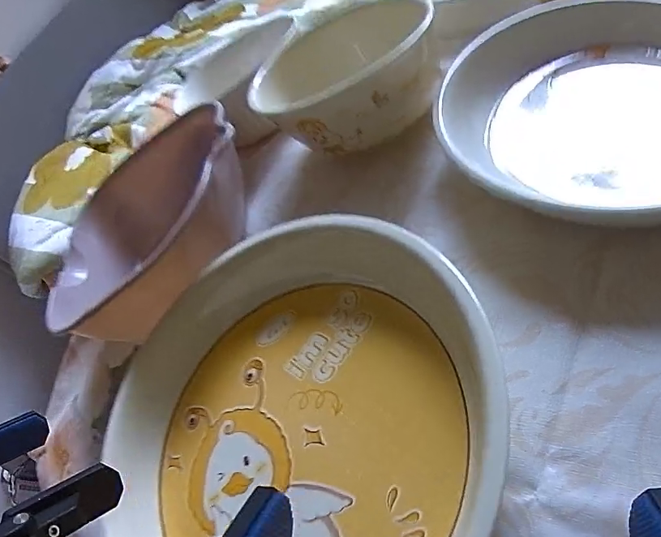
Which is the more distant of pixel (386,496) and pixel (207,205)? Tell me briefly.
pixel (207,205)

Estimate the distance that separates pixel (386,496) and pixel (62,442). Use m. Tell me briefly.
Close to 0.269 meters.

Can you tell me which is farther away, pixel (62,442) or pixel (357,531)? Tell me briefly.
Pixel (62,442) is farther.

From this vantage point, how far off is pixel (549,147)? Use m. Tell me briefly.
0.217 meters from the camera.

Along the viewing direction, how far away is pixel (538,350)? Use m. Tell me briefly.
About 0.167 meters.

I want to know how far pixel (620,476) is from the camera. Use m. Tell me briefly.
Its depth is about 0.128 meters.

